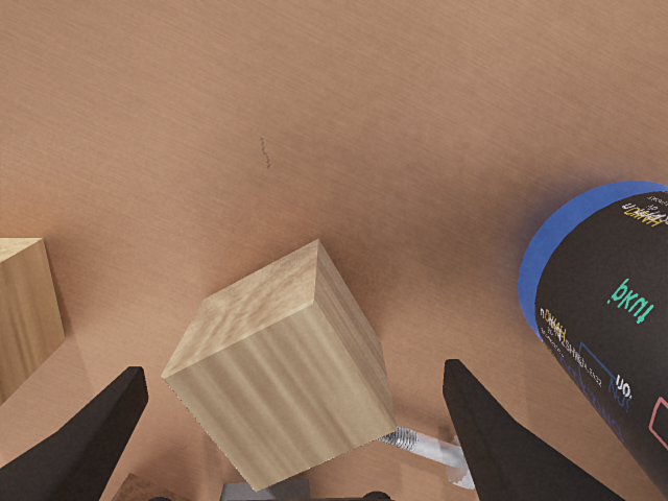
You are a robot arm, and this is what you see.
(1) If I'm looking through this camera, how far away is the bolt at x=434, y=452 (centimeters)?
Solution: Roughly 18 centimeters.
(2) What distance is the block at x=284, y=370 from the camera at (centimeters)?
Solution: Its depth is about 12 centimeters.
(3) At what distance from the camera does point x=184, y=440 appear (centimeters)?
Solution: Close to 19 centimeters.
(4) Find the depth of point x=8, y=145. [centimeters]
Solution: The camera is 15 centimeters from point x=8, y=145.
(5) How far is point x=581, y=236 from where the picture was taken (centimeters)?
Solution: I'd say 14 centimeters.
